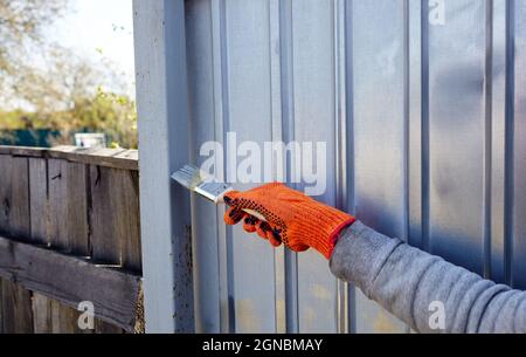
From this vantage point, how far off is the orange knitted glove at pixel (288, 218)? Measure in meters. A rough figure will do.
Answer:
Close to 1.12 m.
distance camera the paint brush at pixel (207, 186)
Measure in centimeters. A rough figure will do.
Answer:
122 cm, roughly.
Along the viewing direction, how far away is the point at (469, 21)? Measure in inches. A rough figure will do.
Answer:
Approximately 42 in.
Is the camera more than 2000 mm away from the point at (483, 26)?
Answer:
No.
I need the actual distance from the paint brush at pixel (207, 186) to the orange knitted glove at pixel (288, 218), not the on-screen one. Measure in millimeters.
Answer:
They're about 161 mm apart.
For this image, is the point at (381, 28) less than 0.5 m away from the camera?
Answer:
No.
